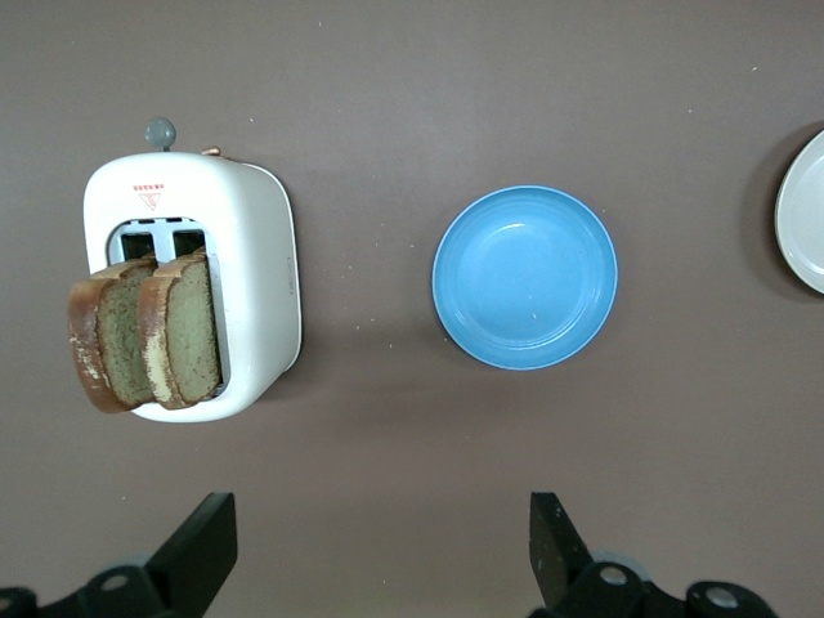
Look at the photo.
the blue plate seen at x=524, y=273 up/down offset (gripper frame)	up by 7.3 cm
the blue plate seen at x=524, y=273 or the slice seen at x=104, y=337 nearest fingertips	slice
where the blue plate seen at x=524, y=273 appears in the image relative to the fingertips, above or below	above
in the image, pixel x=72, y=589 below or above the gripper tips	below
